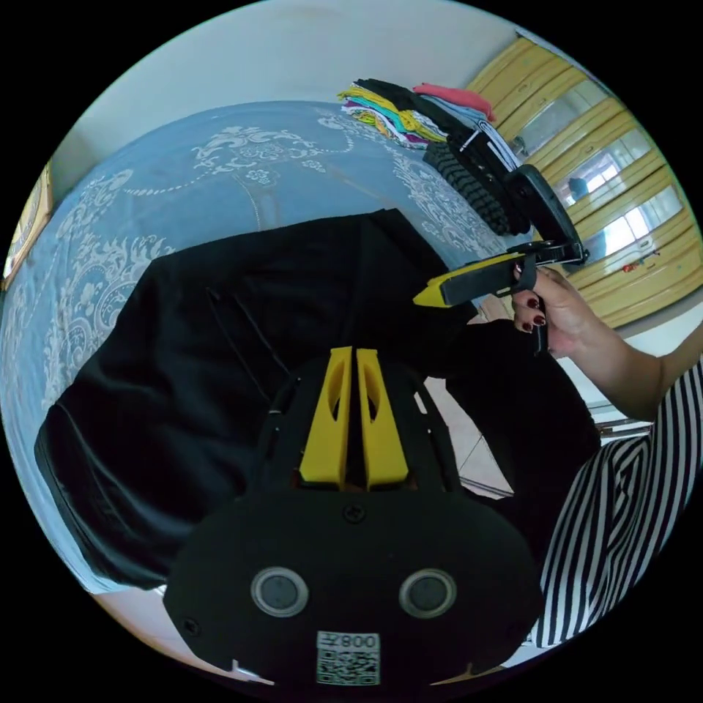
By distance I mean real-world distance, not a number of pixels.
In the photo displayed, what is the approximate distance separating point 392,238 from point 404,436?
31.8cm

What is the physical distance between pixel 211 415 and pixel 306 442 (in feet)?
0.511

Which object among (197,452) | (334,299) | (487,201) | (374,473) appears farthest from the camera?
(487,201)

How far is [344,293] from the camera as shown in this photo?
0.808ft

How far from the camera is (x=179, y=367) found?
0.165 m

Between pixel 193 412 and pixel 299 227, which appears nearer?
pixel 193 412

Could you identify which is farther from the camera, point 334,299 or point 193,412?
point 334,299

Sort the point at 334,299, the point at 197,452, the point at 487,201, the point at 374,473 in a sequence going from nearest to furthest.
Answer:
the point at 374,473
the point at 197,452
the point at 334,299
the point at 487,201

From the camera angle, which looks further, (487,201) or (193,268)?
(487,201)

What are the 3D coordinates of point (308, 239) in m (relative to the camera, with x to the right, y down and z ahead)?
(-0.062, -0.165, 0.253)

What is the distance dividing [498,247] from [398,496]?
0.719 m

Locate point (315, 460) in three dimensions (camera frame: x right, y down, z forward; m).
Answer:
(-0.013, 0.035, 0.065)

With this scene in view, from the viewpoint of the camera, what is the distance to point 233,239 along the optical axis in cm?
21.7

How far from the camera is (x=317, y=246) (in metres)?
0.254

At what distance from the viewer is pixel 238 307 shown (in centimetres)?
20.3

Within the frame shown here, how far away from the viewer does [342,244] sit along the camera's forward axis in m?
0.265

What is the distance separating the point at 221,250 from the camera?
0.680ft

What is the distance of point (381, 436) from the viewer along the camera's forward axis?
0.241 feet

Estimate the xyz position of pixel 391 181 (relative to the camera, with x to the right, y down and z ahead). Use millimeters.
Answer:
(91, -424, 383)

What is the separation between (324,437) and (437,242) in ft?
1.458

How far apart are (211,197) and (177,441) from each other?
0.366m

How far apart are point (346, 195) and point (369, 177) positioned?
4.79 inches

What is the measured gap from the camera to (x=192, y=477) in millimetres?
142
